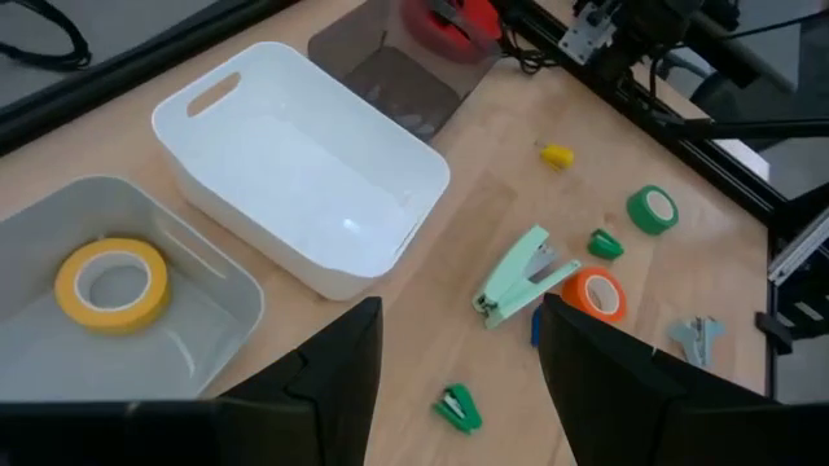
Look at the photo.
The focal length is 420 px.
How much farther forward along the approach axis is the grey bin at pixel (65, 363) than the fingertips, in inches? 4.9 inches more.
From fingertips to the yellow tape roll at pixel (113, 253), what's the distance, in inches? 10.9 inches from the fingertips.
Going by the picture from the wrist, should the gripper shift up or shift down to point at the grey bin at pixel (65, 363)? Move down in the image.
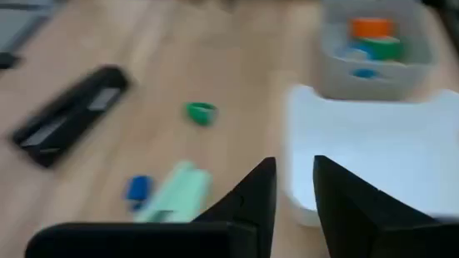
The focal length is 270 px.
How much farther forward along the approach axis is the white bin at pixel (393, 3) than the fingertips, in inches? 15.0 inches more.
From fingertips to the black stapler at pixel (48, 134), what's the distance, in inches? 13.3 inches from the fingertips.
Going by the picture from the wrist, should the gripper shift up or shift down to point at the white bin at pixel (393, 3)? Move up in the image.
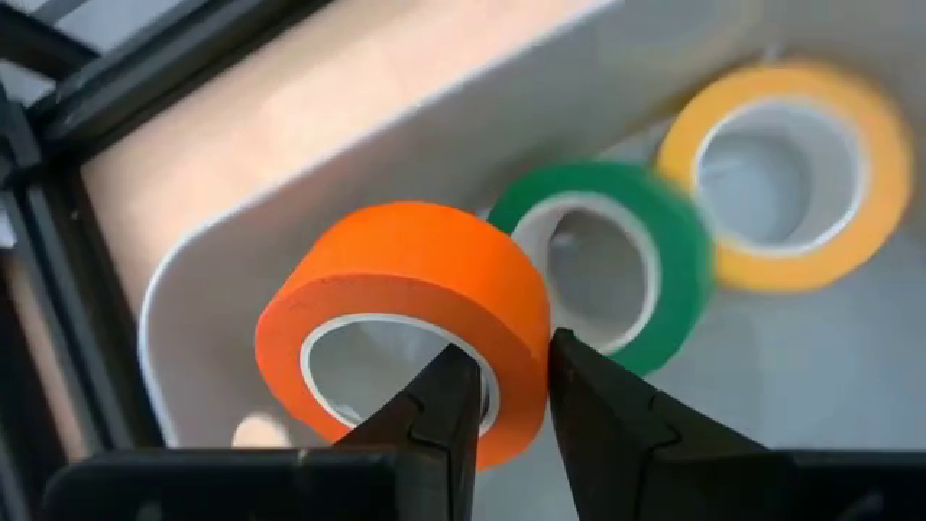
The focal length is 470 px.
How much farther forward along the approach axis is the roll at pixel (789, 132) than the fingertips, in inches? 1.7 inches more.
From fingertips to the green tape at pixel (618, 187), what's the distance, in inches? 1.9 inches from the fingertips.
Going by the picture from the wrist, should the gripper shift up or shift down to point at the roll at pixel (789, 132)? Move up in the image.
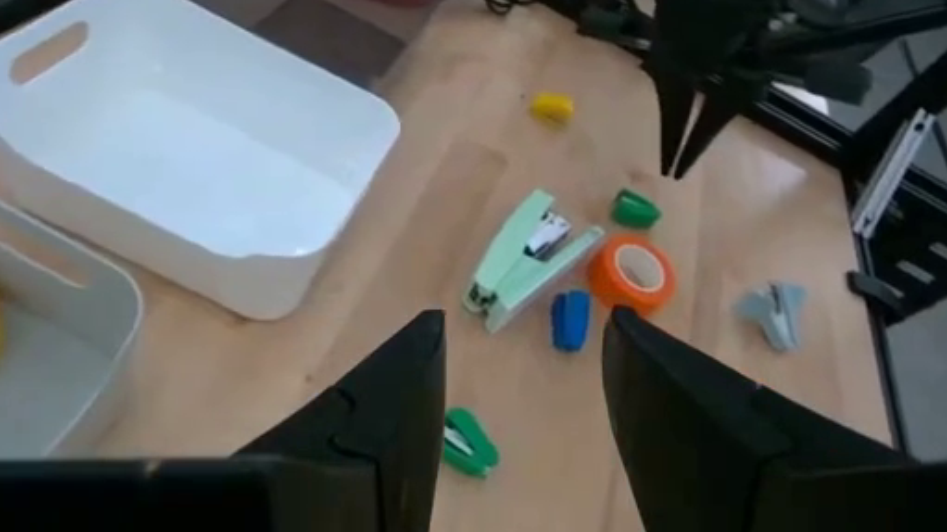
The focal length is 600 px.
How much farther forward along the approach axis is the grey bin at pixel (37, 410) than the fingertips, in inches? 5.2 inches more.
Going by the picture from the wrist, should the gripper shift up or shift down to point at the grey bin at pixel (37, 410)? Move down in the image.
